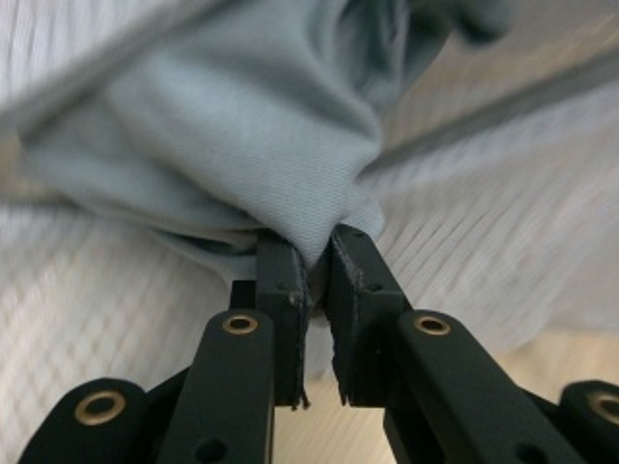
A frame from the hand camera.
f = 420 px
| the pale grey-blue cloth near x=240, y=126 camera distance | 95 millimetres |
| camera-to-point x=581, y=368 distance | 139 millimetres |
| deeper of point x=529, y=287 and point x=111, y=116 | point x=529, y=287 |
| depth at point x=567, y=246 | 162 millimetres |
